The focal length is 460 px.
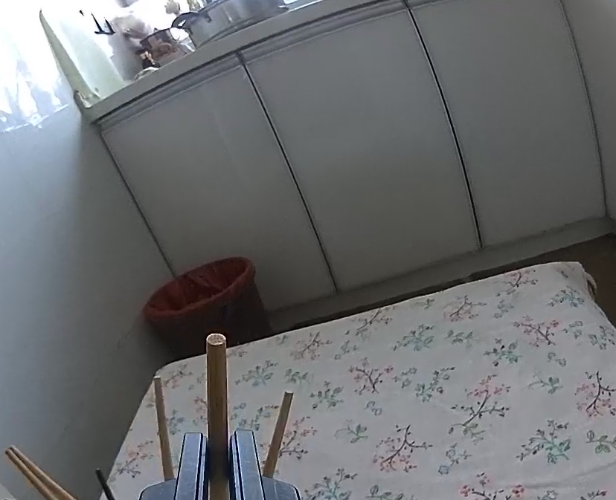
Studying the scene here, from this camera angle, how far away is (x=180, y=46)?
1.459m

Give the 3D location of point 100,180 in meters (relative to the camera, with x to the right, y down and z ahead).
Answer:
(-0.473, -0.177, 0.985)

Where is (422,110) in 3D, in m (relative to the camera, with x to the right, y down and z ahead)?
(0.271, -0.327, 1.013)

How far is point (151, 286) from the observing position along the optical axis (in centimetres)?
106.1

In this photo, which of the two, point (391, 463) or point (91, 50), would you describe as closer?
point (391, 463)

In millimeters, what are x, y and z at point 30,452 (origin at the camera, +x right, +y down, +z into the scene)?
(-403, 291, 536)

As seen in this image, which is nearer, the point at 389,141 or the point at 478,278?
the point at 389,141

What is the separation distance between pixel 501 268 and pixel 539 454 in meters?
0.898

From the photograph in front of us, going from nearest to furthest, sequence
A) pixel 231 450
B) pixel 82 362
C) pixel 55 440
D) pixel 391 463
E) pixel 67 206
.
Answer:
pixel 231 450, pixel 391 463, pixel 55 440, pixel 82 362, pixel 67 206

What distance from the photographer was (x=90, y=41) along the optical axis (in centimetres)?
112.6

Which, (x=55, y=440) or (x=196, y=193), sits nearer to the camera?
(x=55, y=440)

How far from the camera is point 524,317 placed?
0.488 m

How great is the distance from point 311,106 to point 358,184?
21.3 cm

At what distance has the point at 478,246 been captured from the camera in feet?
3.725

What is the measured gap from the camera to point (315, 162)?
1.068 m

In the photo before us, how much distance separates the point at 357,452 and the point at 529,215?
92.5 cm

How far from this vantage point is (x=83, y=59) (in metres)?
1.042

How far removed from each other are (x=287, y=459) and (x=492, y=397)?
21.2 centimetres

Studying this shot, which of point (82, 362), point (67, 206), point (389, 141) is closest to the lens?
point (82, 362)

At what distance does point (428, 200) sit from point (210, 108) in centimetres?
55.6

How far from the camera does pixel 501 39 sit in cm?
93.4

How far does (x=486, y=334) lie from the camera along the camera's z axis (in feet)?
1.598

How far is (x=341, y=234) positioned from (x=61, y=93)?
2.483 ft
